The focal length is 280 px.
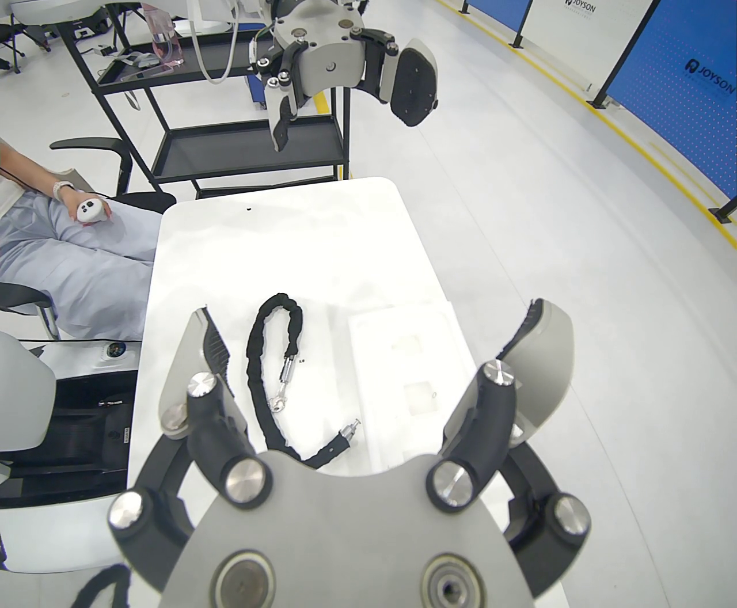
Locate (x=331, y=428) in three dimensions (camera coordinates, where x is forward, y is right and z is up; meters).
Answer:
(0.447, -0.048, -0.224)

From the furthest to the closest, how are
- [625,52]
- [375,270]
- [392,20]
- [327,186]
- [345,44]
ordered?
[392,20], [625,52], [327,186], [375,270], [345,44]

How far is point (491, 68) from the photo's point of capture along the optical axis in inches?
99.98

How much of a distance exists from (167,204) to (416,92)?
941mm

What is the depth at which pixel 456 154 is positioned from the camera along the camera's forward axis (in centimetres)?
179.1

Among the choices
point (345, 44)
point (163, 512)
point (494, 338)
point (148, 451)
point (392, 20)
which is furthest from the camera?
point (392, 20)

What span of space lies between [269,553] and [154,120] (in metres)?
2.711

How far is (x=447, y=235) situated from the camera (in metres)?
1.440

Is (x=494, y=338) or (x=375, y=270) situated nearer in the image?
(x=375, y=270)

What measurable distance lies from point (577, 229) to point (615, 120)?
1599 mm

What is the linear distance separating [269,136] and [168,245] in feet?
2.570

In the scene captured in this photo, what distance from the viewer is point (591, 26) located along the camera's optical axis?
2094 mm

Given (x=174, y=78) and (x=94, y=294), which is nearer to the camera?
(x=94, y=294)

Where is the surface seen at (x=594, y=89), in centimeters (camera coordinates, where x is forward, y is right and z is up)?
(228.8, 213.5, 183.6)

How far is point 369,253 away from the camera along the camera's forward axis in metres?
0.620

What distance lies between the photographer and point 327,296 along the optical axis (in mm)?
566

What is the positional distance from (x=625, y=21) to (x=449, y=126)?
1.710m

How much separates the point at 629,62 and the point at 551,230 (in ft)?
6.093

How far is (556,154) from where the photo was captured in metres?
1.860

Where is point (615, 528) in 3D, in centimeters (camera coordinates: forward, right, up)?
(82.4, 87.5, -81.3)

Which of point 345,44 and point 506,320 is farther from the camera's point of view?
point 506,320

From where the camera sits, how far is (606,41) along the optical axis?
2021mm

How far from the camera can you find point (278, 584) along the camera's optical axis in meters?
0.044
